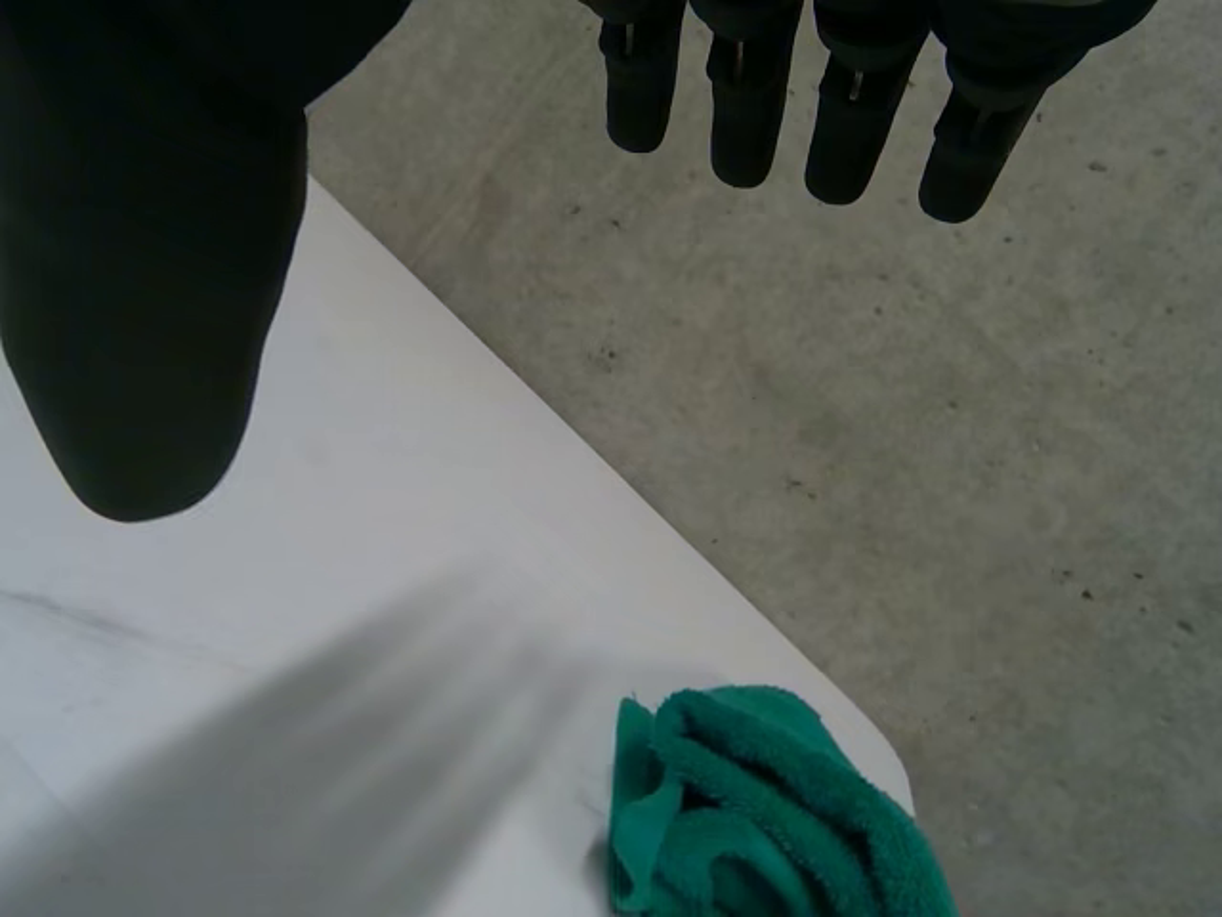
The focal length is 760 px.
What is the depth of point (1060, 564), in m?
0.618
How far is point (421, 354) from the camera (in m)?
0.583
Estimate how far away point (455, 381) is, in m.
0.594
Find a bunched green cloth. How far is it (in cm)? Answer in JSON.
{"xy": [766, 814], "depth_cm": 29.1}
